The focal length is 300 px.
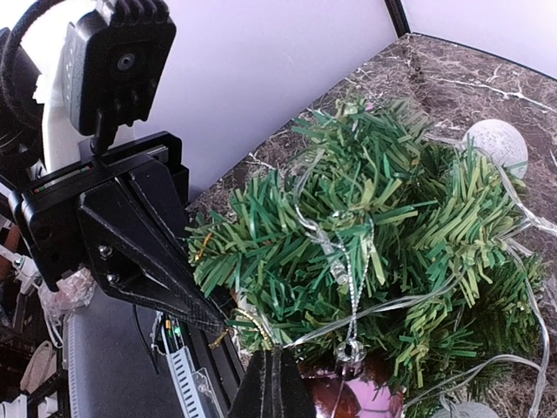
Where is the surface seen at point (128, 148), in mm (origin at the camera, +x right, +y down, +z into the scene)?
(-75, -32, 144)

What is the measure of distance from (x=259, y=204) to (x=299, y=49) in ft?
1.921

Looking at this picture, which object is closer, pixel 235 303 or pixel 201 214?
pixel 235 303

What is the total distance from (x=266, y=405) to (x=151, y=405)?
1.565 ft

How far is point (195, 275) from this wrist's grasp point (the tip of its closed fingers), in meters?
0.043

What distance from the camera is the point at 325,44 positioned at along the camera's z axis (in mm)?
606

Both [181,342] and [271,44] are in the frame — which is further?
[271,44]

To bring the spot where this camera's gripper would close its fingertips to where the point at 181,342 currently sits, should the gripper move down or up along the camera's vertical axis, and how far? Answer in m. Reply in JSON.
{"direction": "down", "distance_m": 0.166}

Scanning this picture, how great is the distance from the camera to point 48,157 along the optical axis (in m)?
0.111

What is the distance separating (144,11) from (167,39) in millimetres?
17

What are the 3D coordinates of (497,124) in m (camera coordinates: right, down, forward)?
(0.351, -0.131, 0.355)

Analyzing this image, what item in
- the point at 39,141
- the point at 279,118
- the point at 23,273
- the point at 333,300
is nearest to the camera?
the point at 333,300

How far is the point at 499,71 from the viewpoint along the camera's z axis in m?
0.402

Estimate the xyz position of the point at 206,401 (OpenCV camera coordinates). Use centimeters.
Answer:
(-9.0, 27.2, 35.8)

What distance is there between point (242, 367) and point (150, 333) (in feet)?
0.719

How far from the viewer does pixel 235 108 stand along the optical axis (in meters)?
0.610

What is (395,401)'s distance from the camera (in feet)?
0.279

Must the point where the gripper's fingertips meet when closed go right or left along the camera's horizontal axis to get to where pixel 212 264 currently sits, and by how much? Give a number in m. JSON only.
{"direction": "left", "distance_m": 0.023}

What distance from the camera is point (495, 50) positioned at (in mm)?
439

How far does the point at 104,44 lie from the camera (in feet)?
0.237

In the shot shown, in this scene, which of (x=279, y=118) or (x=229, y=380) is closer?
(x=229, y=380)

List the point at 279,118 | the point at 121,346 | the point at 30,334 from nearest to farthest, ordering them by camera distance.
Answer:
the point at 121,346 < the point at 279,118 < the point at 30,334

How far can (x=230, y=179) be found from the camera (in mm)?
620

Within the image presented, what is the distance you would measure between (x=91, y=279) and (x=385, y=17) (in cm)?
103.1

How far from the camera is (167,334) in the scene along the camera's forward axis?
1.528 ft

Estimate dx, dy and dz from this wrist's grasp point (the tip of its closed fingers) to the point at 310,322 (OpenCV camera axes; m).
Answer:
(0.013, -0.013, 0.003)
